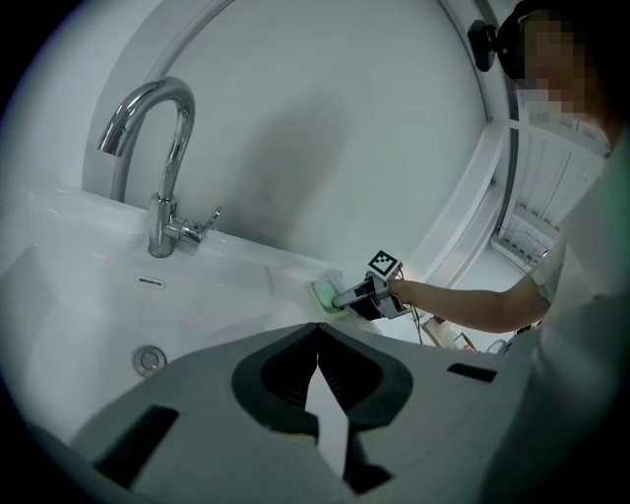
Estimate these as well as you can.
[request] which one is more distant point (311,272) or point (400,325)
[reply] Point (400,325).
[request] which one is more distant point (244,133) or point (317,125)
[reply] Point (317,125).
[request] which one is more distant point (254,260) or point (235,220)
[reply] Point (235,220).
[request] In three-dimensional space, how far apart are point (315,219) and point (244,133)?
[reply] 13.7 inches.
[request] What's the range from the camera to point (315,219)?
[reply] 20.9 inches.
